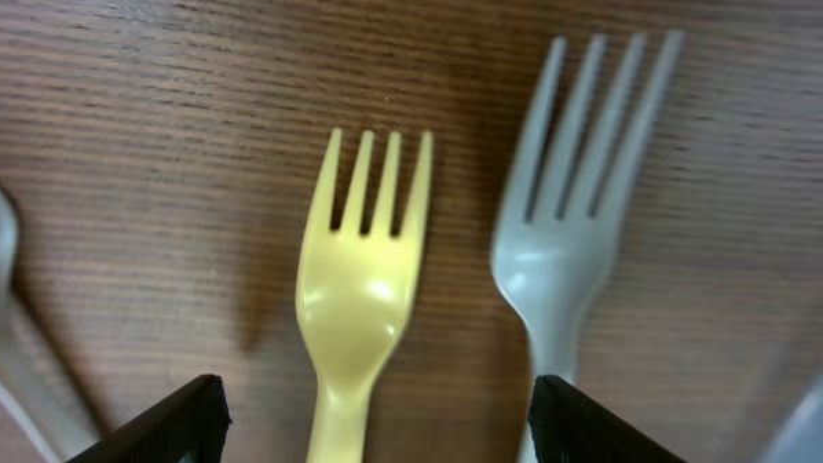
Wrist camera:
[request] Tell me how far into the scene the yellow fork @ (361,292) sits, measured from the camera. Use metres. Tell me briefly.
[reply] The range from the camera to the yellow fork @ (361,292) is 0.095 metres.
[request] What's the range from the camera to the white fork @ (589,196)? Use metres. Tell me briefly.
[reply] The white fork @ (589,196) is at a depth of 0.095 metres.
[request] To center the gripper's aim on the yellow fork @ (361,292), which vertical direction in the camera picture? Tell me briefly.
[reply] Pointing the TCP at the yellow fork @ (361,292) means moving it in the image up.
